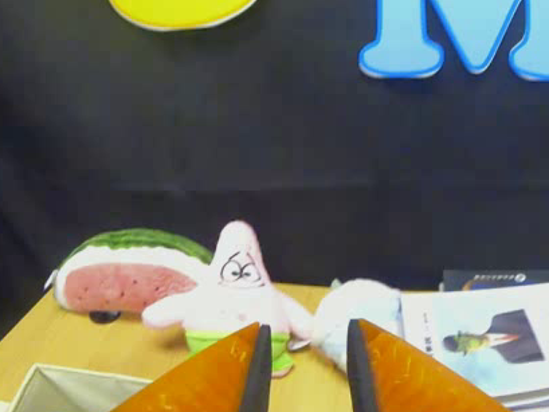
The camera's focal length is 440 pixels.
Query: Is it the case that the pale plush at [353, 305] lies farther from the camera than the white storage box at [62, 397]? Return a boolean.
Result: True
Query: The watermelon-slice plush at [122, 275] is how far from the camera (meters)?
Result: 0.623 meters
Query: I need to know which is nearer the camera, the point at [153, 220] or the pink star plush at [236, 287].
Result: The pink star plush at [236, 287]
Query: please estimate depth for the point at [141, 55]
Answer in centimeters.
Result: 63.0 centimeters
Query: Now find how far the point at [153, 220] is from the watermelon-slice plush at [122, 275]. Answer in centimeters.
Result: 18.3 centimeters
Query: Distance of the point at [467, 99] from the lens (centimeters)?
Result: 54.3 centimeters
